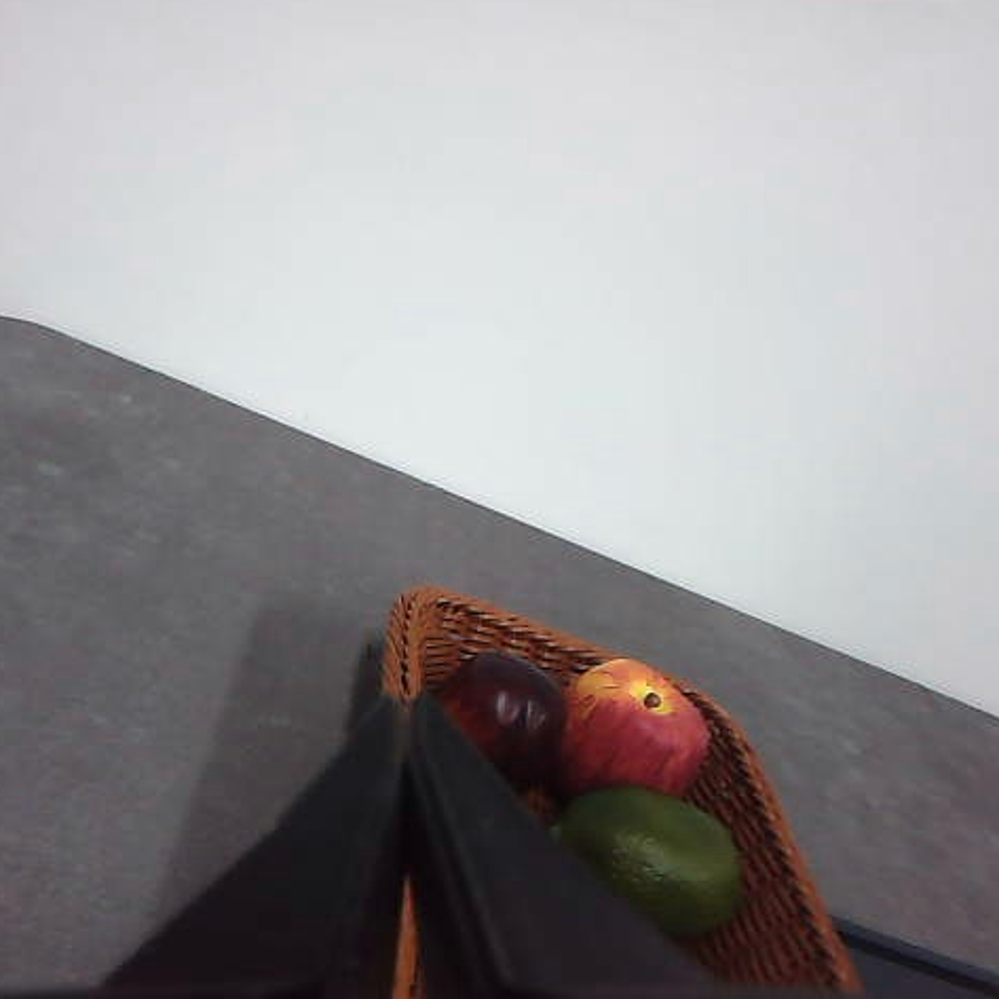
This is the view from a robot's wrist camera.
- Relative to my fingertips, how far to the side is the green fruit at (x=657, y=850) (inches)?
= right by 3.9
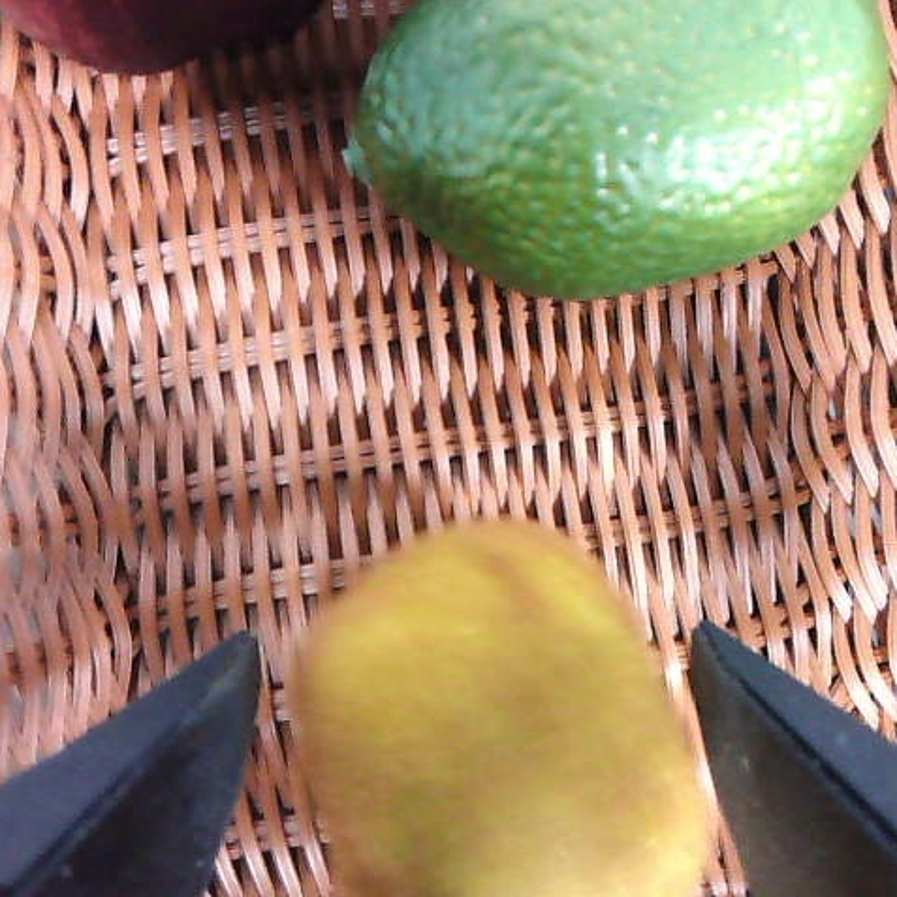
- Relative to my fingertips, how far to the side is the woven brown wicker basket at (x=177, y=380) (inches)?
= left by 2.3
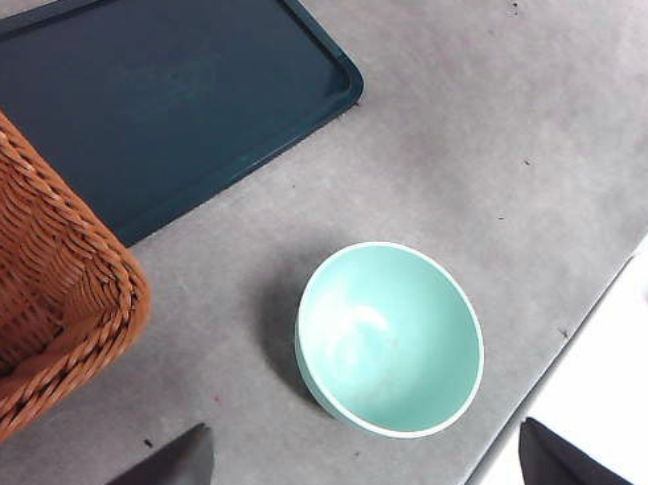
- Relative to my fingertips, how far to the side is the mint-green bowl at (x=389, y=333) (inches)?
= right by 0.5
